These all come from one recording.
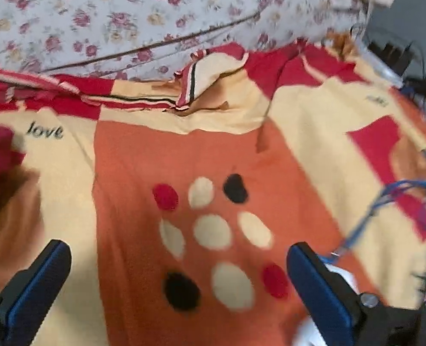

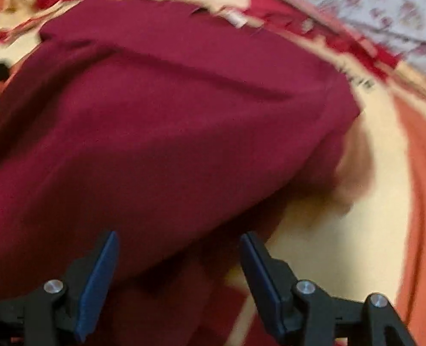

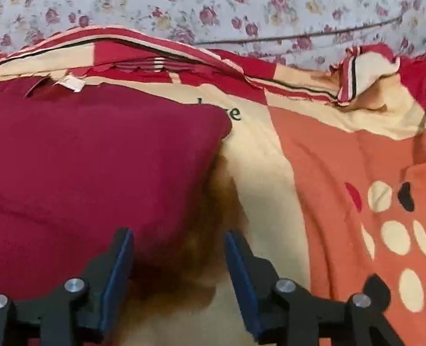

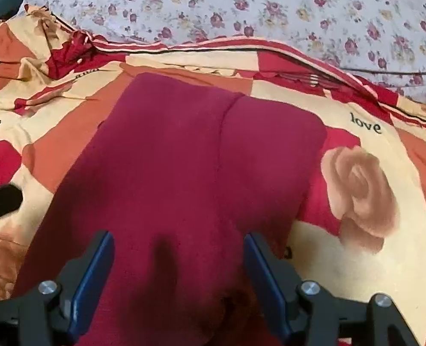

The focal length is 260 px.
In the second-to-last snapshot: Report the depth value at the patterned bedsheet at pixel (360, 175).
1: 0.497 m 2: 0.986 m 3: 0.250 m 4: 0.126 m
3
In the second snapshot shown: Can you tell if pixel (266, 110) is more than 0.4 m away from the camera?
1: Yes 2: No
2
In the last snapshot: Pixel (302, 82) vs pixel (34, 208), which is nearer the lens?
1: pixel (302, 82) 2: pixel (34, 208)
2
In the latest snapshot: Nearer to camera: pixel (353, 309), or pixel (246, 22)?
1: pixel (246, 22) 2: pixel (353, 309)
2
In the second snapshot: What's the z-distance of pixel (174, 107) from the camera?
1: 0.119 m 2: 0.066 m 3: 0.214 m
3
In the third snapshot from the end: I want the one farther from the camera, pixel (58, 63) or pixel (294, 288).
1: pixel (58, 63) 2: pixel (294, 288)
1
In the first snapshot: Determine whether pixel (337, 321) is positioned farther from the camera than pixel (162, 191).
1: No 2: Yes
1
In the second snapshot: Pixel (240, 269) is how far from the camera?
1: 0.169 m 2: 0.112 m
1
